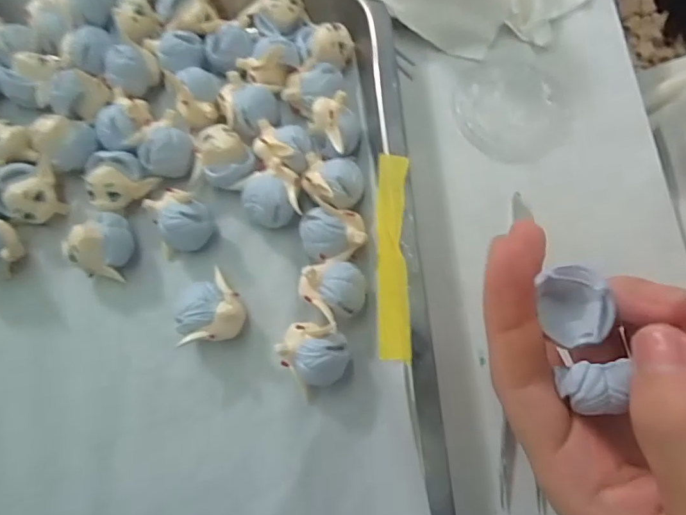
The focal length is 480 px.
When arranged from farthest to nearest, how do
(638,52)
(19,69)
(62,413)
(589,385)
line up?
(638,52) > (19,69) > (62,413) > (589,385)

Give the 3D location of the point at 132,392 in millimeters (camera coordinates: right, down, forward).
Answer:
(-90, 57, 206)

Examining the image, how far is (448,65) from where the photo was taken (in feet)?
0.850

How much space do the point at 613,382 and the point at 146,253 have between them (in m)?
0.192

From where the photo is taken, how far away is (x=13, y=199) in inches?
8.26

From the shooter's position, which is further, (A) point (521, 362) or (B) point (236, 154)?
(B) point (236, 154)

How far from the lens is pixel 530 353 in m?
0.136

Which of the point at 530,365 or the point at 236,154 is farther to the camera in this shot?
the point at 236,154

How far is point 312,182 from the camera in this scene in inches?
8.52

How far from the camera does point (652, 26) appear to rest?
46.5 centimetres

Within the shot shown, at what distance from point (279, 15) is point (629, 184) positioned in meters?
0.192

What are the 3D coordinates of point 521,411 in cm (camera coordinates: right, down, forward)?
(5.1, 4.4, 13.8)

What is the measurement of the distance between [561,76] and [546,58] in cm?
1.3

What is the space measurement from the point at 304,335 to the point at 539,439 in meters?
0.093

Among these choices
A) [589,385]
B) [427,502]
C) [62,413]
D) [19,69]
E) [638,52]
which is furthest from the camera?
[638,52]

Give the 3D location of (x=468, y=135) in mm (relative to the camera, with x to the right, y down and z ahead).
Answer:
(64, -62, 248)

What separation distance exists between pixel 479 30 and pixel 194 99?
0.501ft

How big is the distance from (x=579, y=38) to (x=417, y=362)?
0.206 meters

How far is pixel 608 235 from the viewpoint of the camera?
0.746ft

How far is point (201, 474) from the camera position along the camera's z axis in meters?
0.196

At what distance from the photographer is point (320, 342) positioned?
0.192 m

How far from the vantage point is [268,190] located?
21.1 cm
